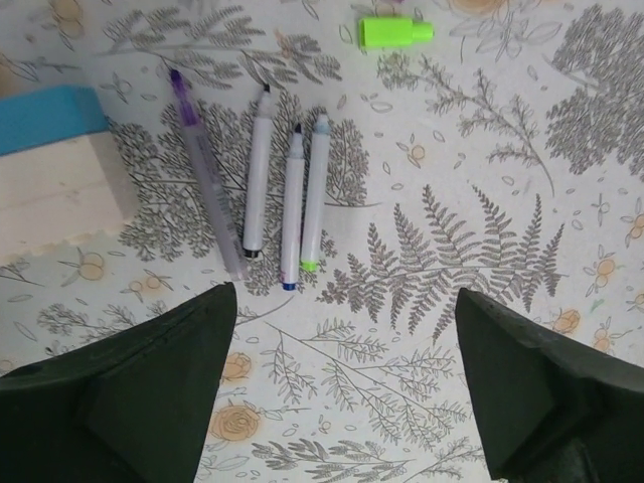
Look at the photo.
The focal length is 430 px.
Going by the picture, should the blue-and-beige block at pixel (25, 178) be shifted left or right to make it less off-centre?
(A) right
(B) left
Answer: A
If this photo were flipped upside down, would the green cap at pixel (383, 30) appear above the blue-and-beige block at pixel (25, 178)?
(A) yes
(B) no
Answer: B
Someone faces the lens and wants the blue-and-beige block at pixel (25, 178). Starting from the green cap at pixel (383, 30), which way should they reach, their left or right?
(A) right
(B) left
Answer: A
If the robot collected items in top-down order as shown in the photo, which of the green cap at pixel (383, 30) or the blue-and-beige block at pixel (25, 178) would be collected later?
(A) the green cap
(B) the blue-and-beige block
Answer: B
